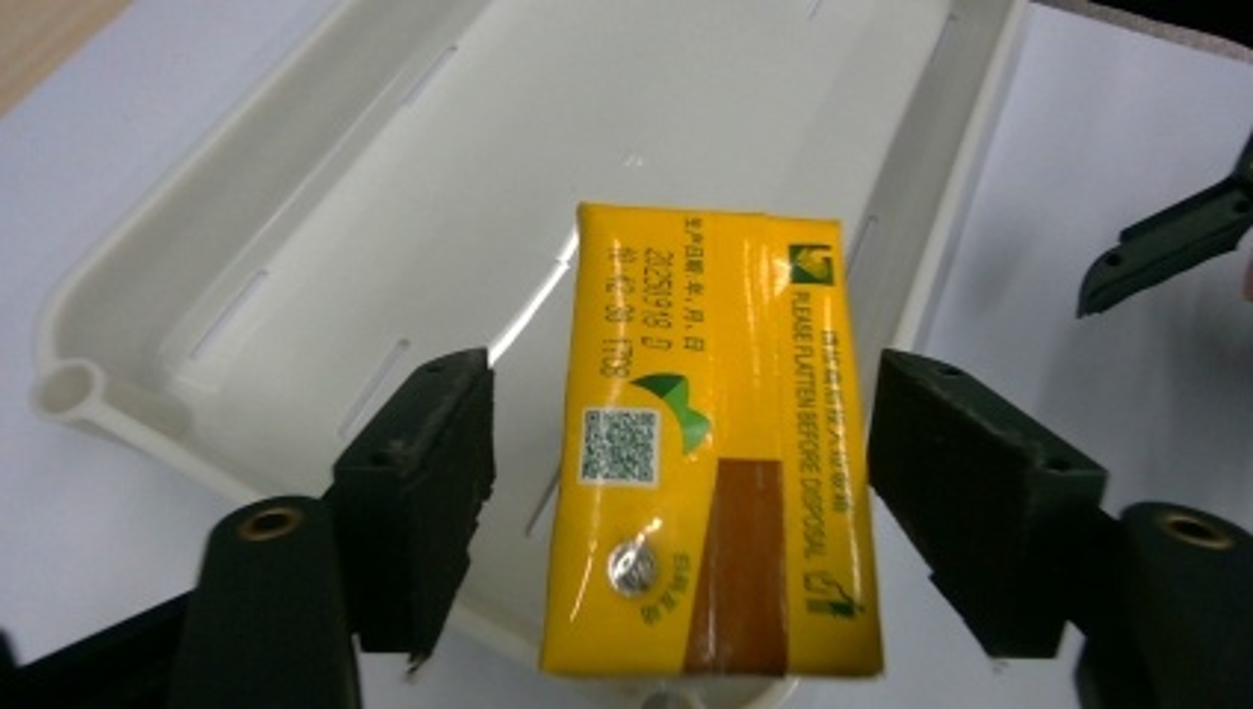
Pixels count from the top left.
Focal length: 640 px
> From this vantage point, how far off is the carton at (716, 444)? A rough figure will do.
About 0.08 m.
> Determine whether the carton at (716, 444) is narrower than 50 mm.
Yes.
